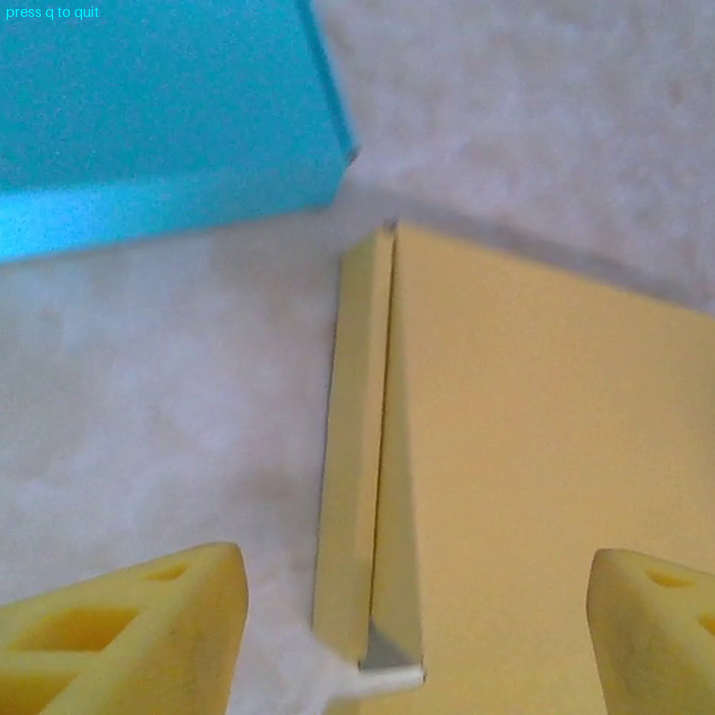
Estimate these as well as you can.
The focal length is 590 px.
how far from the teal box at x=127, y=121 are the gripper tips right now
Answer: Approx. 0.137 m
